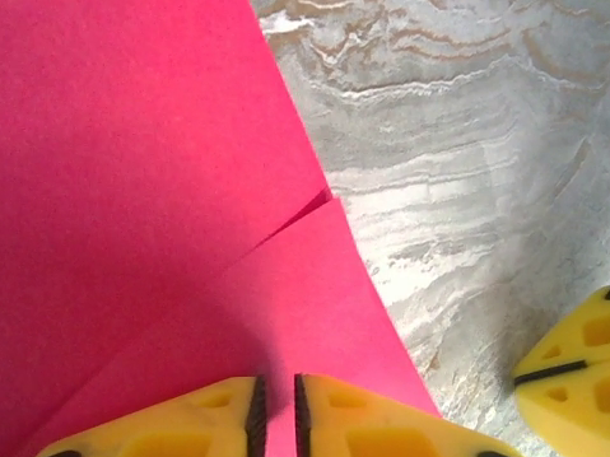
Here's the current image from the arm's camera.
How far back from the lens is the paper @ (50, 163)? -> 6.5 centimeters
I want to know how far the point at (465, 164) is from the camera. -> 12.4 centimeters
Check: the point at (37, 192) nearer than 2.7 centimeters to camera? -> no
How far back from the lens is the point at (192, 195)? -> 8.0 centimeters
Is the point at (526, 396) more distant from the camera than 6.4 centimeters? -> yes
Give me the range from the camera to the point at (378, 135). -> 10.4 centimeters
